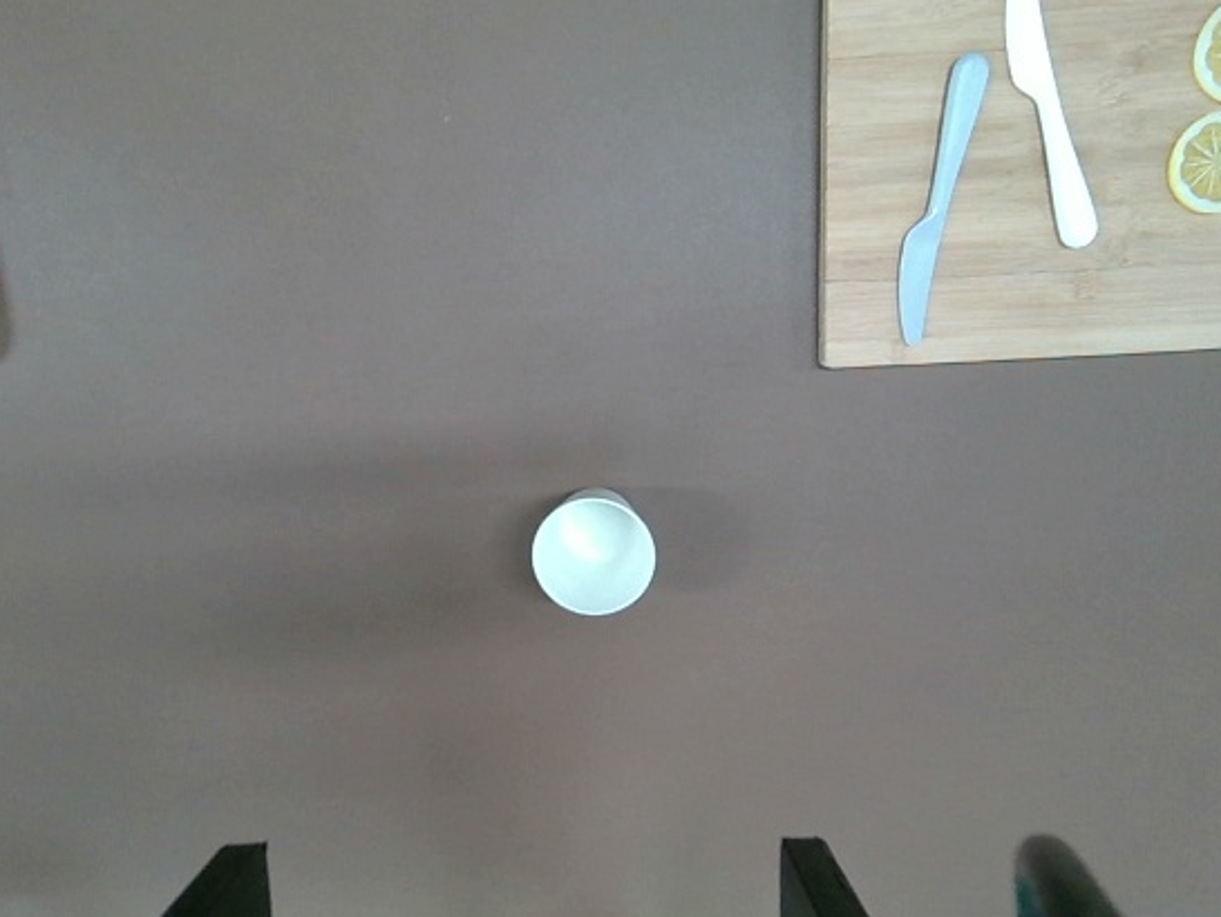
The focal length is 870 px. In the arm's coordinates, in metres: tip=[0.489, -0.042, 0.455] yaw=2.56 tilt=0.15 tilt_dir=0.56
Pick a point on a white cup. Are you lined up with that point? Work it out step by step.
White cup: pixel (593, 551)
Where the gripper would land: (599, 461)
Error right in the image: about -0.003 m
Error up in the image: about -0.057 m
Image right, in the arm's axes = (cos(yaw), sin(yaw)) = (cos(2.56), sin(2.56)) = (-0.836, 0.549)
Image up, in the arm's axes = (-sin(yaw), cos(yaw)) = (-0.549, -0.836)
Move = error right * image right + error up * image up = -0.003 * (-0.836, 0.549) + (-0.057) * (-0.549, -0.836) = (0.034, 0.046) m
Target = tip + move = (0.489, -0.042) + (0.034, 0.046) = (0.523, 0.004) m
Length of the move = sqrt(0.034^2 + 0.046^2) = 0.057 m
Lined up (within 0.02 m)? 0.057 >= 0.02, so no
